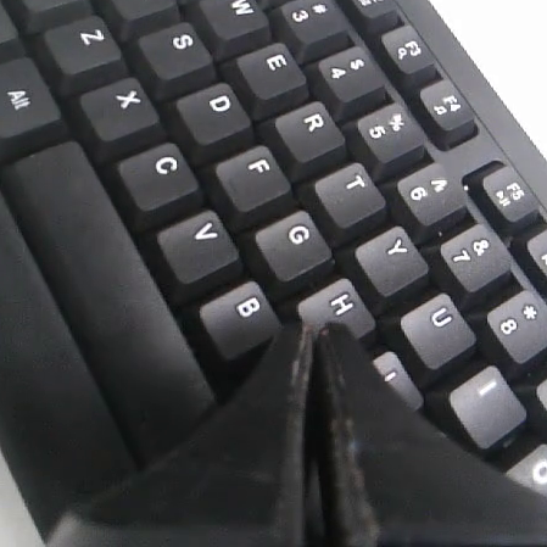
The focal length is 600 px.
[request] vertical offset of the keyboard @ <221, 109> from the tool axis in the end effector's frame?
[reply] You'd move 5.0 cm up.
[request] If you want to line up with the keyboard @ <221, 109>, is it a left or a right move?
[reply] left
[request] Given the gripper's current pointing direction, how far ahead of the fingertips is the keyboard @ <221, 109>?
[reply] Around 4.6 cm to go.
